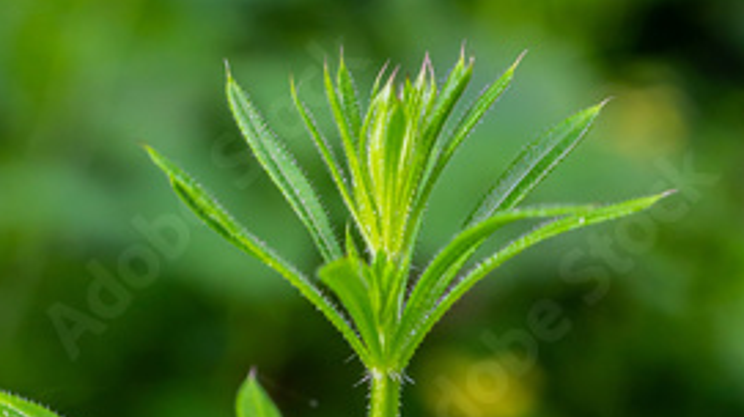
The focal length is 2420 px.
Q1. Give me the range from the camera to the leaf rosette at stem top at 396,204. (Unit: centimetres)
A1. 22.5

